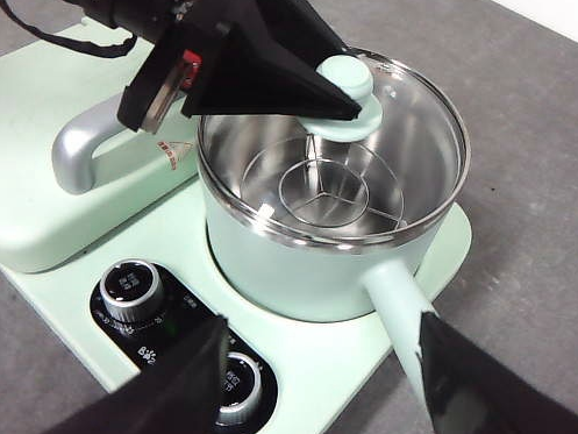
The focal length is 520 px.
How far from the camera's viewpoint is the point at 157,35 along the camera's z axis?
0.238 metres

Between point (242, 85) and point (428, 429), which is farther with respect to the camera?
point (428, 429)

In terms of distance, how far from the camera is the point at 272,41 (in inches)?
9.44

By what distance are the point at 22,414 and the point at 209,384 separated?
0.950ft

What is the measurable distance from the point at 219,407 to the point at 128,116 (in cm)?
16.7

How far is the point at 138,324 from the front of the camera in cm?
31.6

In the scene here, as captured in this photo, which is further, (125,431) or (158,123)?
(158,123)

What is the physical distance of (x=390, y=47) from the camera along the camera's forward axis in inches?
23.31

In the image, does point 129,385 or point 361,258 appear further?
point 361,258

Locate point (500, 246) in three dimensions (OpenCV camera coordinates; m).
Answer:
(0.179, 0.025, 0.435)

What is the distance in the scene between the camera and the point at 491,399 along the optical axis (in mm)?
81

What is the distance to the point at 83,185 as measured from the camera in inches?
12.89

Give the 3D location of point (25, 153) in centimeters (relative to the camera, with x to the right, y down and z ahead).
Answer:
(-16.8, -4.1, 34.7)

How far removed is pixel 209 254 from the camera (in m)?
0.351

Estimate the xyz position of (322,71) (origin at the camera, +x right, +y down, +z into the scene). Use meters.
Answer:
(0.017, -0.074, 0.265)

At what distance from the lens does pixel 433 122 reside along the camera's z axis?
323 millimetres

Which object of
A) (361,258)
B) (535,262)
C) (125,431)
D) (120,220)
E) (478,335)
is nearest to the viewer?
(125,431)

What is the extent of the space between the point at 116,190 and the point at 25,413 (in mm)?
148

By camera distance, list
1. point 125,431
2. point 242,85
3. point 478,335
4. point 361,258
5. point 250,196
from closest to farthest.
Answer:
point 125,431 → point 242,85 → point 361,258 → point 250,196 → point 478,335

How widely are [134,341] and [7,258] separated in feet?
0.298

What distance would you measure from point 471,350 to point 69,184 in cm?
28.4

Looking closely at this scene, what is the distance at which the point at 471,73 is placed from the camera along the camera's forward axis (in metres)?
0.571

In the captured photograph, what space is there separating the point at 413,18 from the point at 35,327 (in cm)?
52.2
